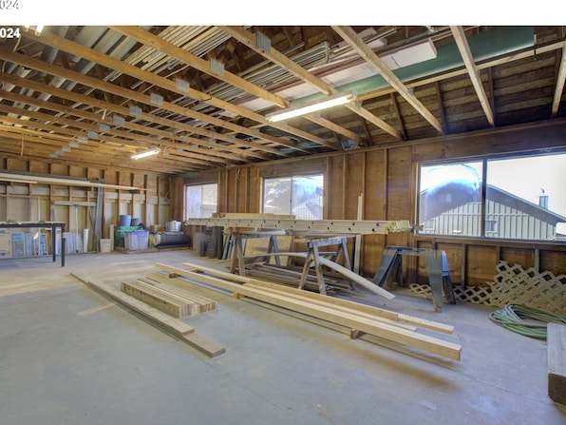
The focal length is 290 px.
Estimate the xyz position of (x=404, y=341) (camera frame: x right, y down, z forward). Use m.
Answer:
(1.09, 1.16, 2.57)

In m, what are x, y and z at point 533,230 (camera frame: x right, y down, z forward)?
(3.73, 0.27, 4.28)

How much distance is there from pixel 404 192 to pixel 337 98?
9.06 ft

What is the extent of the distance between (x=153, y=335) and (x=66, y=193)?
313 inches

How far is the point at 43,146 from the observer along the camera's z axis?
6.55 metres

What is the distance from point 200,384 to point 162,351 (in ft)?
2.25

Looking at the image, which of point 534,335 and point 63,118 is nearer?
point 534,335

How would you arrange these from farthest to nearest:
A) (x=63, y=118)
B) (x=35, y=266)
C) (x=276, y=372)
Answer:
(x=35, y=266) > (x=63, y=118) > (x=276, y=372)

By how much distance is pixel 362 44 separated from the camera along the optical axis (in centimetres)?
249

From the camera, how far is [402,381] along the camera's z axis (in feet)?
7.18

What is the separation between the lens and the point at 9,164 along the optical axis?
301 inches

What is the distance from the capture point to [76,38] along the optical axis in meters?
2.66

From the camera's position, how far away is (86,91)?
3.96 meters

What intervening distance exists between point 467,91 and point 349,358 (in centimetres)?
420

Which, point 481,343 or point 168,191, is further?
point 168,191

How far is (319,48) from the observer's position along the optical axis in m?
2.82

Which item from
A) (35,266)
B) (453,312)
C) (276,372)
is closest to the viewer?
(276,372)

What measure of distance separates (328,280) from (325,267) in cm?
84

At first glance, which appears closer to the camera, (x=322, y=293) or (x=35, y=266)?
(x=322, y=293)

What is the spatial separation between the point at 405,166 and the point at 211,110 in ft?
12.0

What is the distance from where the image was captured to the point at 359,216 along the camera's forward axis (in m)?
5.73

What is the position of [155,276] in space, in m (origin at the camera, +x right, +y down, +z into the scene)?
(-2.40, 1.20, 5.35)

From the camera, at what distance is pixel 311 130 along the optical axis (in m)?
6.11
